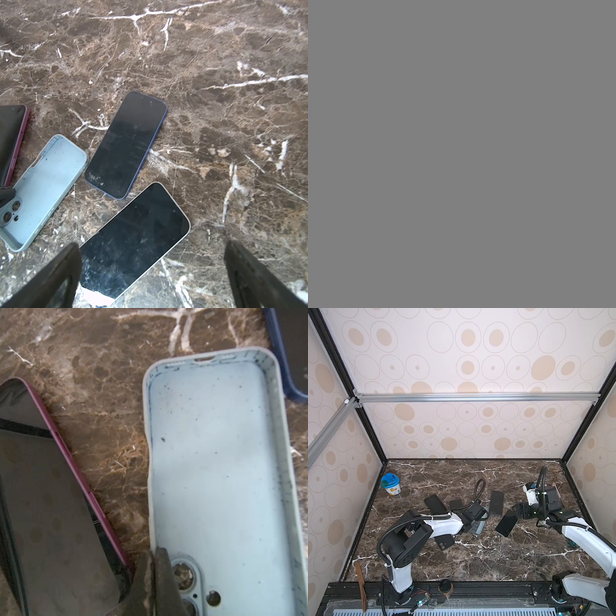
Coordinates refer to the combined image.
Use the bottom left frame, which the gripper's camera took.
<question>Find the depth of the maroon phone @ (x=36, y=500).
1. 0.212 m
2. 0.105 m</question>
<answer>2</answer>
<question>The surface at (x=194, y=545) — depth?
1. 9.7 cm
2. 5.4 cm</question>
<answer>1</answer>
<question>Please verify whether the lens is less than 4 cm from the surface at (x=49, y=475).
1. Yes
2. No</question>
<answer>2</answer>
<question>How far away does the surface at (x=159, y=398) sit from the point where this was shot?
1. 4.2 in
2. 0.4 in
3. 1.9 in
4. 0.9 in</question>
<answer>1</answer>
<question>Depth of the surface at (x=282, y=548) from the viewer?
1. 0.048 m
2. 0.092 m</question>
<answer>2</answer>
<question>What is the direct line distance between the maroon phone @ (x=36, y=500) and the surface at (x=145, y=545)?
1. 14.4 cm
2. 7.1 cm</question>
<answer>2</answer>
